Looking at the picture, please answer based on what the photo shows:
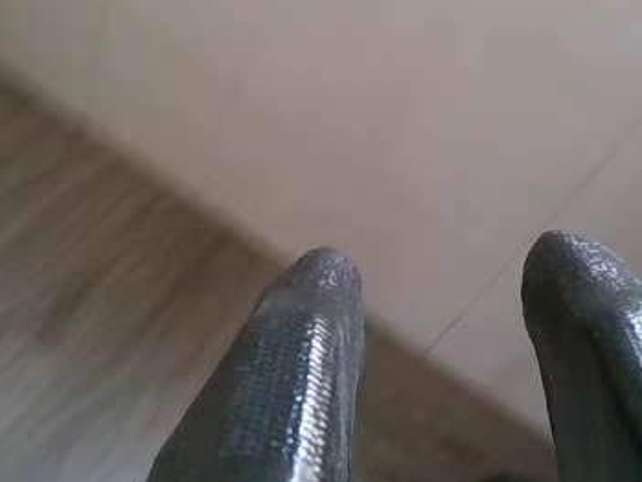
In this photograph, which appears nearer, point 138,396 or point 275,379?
point 275,379

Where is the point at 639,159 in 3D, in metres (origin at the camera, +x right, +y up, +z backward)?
(0.334, 0.086, -0.757)

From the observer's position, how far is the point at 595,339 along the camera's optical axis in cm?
7.1

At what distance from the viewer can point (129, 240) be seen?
39.90 inches

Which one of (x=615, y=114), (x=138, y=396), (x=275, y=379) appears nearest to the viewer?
(x=275, y=379)

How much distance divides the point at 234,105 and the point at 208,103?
40mm

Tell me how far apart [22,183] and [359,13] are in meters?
0.509

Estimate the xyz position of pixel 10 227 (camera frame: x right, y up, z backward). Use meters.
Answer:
(-0.388, 0.018, -0.969)

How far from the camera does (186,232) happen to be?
3.453 ft

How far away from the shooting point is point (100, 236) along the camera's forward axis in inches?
39.39

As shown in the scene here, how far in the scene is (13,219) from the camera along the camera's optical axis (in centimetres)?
97.6

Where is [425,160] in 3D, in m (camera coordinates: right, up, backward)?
(0.124, 0.095, -0.872)

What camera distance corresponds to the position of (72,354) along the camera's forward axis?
0.902 metres

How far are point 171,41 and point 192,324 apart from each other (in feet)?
1.168

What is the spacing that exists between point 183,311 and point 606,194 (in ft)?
1.765

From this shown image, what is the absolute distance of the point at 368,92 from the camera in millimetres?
851

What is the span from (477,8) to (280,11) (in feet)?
0.750

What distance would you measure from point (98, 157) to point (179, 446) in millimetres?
1069

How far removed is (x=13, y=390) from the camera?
867mm

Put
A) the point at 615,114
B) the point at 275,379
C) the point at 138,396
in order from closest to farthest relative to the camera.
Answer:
the point at 275,379 → the point at 615,114 → the point at 138,396

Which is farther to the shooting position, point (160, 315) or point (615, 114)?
point (160, 315)

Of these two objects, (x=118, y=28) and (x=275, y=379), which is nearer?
(x=275, y=379)

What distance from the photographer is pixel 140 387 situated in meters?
0.903
